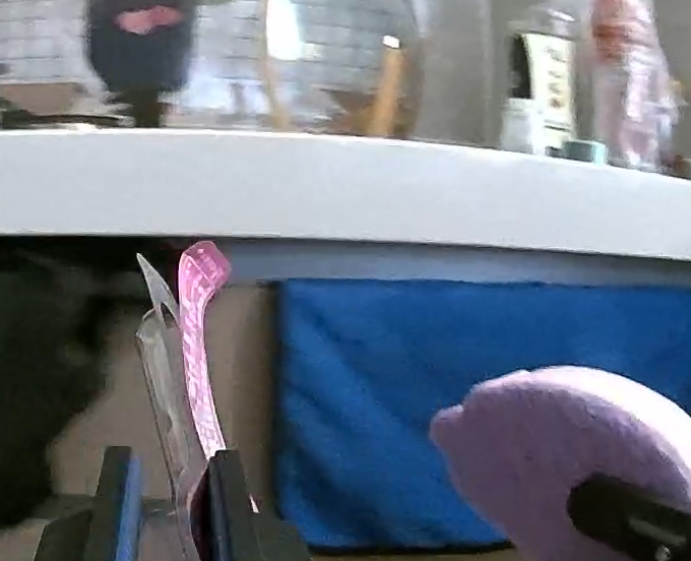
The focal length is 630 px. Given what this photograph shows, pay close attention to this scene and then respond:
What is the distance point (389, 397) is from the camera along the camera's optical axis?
360mm

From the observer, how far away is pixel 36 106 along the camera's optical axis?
798 millimetres

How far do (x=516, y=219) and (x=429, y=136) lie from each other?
0.64 m

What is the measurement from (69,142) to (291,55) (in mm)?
573

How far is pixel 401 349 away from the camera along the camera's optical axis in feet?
1.18

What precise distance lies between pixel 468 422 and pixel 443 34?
2.818 ft

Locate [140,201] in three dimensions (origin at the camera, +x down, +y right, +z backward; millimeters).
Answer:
(-39, -99, -294)

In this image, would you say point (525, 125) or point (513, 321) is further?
point (525, 125)

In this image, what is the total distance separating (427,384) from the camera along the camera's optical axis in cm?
36.6

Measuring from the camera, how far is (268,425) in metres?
0.35

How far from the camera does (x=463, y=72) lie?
962 mm

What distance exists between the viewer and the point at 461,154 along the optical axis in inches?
13.25

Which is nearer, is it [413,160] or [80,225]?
[80,225]

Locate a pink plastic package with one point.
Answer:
[199, 358]

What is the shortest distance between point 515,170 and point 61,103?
27.77 inches

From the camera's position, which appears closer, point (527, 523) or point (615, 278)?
point (527, 523)

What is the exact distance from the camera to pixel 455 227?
0.34 metres

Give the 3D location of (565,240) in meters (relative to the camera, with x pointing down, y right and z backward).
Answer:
(-0.024, 0.135, -0.364)
